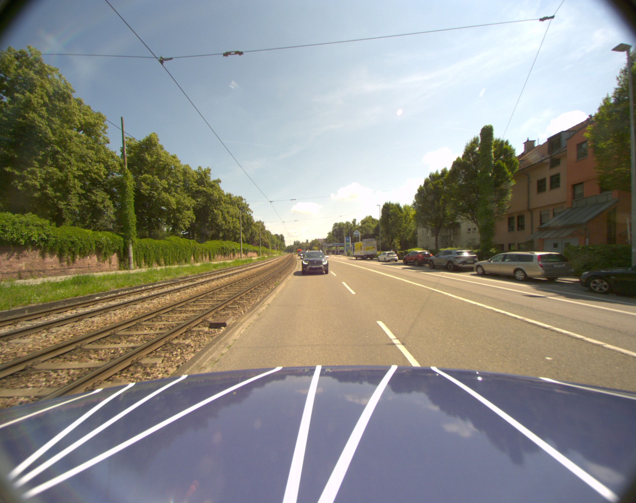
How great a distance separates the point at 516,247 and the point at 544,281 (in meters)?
12.9

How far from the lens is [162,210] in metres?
28.7

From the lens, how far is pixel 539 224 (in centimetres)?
1955

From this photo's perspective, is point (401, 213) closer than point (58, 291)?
No

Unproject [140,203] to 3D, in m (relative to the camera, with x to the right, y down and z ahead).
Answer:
(-19.50, -5.42, 24.32)

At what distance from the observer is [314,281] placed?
12.0 m

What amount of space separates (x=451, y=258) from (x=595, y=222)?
783cm

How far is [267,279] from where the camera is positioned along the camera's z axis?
46.2ft

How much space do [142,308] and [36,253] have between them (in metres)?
12.0

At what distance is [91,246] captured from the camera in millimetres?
15483

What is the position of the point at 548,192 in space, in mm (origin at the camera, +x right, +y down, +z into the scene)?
(18944, -5075, 18498)

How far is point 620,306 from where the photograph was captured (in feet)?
22.3

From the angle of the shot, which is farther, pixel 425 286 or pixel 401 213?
pixel 401 213

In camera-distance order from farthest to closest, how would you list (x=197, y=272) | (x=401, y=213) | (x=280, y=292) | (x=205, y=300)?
(x=401, y=213), (x=197, y=272), (x=280, y=292), (x=205, y=300)

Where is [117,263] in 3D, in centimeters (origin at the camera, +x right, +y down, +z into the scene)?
(-1606, 73, 1778)

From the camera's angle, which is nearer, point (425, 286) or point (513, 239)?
point (425, 286)

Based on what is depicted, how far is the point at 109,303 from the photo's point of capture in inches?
308

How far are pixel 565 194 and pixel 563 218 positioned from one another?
316 cm

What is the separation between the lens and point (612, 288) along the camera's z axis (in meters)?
7.70

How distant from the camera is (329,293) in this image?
8.63 m

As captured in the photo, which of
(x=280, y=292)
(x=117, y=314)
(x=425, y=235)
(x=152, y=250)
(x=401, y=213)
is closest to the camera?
(x=117, y=314)

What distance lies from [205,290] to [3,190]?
16.2 m

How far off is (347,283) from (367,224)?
2598 inches
